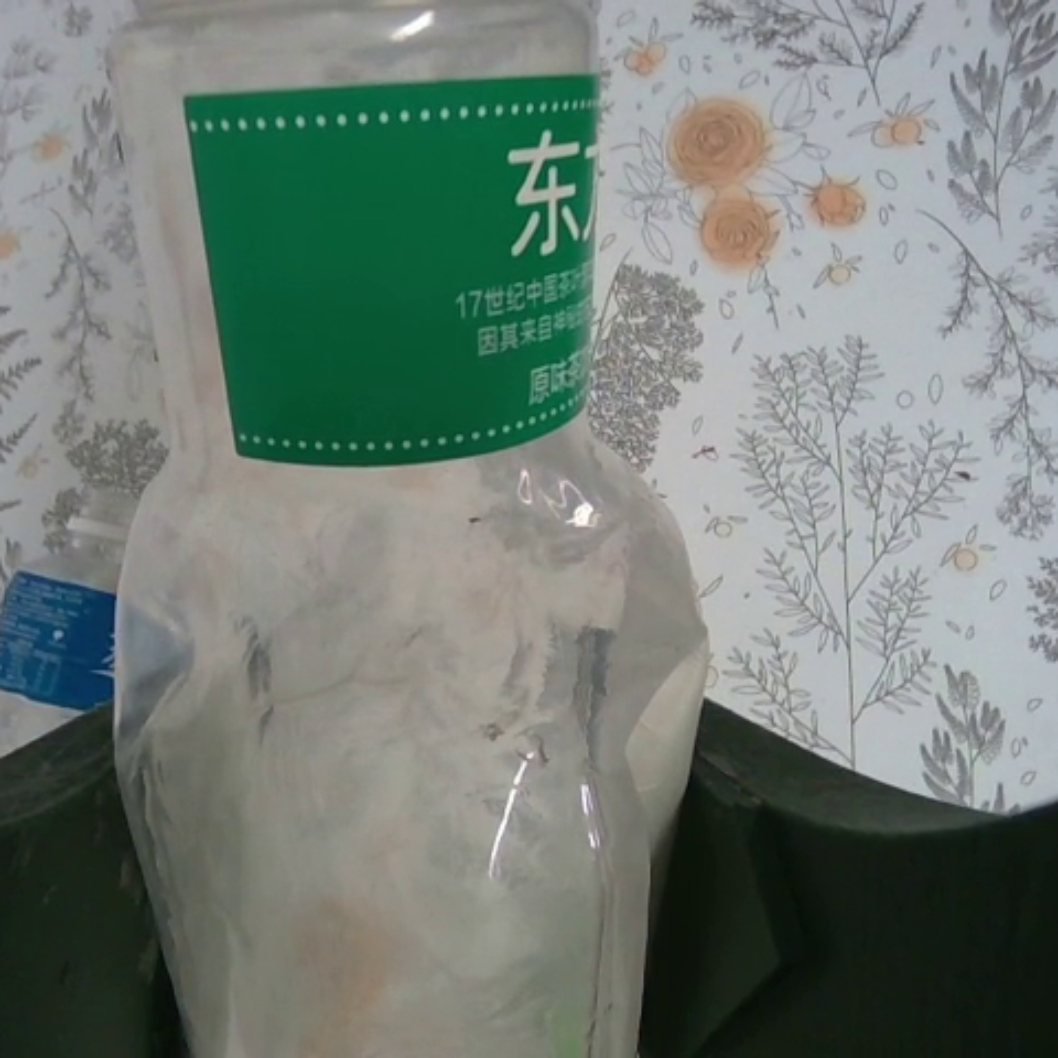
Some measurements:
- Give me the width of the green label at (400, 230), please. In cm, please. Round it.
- Probably around 3 centimetres.
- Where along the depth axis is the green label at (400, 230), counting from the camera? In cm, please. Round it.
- The depth is 6 centimetres.
